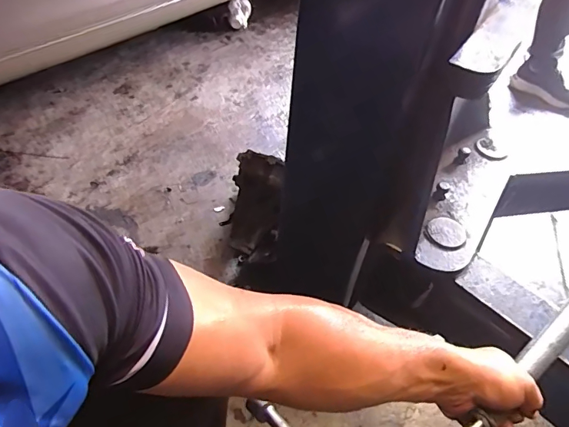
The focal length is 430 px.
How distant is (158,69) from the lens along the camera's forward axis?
65.25 inches

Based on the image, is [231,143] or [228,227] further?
[231,143]

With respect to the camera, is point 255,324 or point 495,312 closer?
point 255,324

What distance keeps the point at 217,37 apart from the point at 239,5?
189 millimetres

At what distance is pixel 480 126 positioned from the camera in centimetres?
80.2

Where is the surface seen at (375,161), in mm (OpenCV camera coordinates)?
(147, -84, 692)

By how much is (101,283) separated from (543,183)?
32.74 inches

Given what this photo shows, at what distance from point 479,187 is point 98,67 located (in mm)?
1472

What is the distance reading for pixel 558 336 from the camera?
0.54m

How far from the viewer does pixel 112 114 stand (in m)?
1.45

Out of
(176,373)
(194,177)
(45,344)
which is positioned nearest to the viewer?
(45,344)

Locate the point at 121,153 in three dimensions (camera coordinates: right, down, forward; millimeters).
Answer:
(-503, -187, 1328)

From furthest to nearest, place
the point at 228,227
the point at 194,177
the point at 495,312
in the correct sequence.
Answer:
1. the point at 194,177
2. the point at 228,227
3. the point at 495,312

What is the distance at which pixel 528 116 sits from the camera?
1.74 m

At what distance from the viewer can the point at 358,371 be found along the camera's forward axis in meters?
0.39

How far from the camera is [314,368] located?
382mm

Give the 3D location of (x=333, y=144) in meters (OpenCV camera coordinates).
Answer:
(0.078, -0.110, 0.686)

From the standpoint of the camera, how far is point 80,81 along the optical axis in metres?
1.52

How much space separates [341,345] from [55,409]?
239 millimetres

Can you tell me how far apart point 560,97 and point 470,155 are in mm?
1324

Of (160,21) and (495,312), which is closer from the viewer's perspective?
(495,312)

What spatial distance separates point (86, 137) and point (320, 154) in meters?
0.98

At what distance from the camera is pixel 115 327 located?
25.1 centimetres
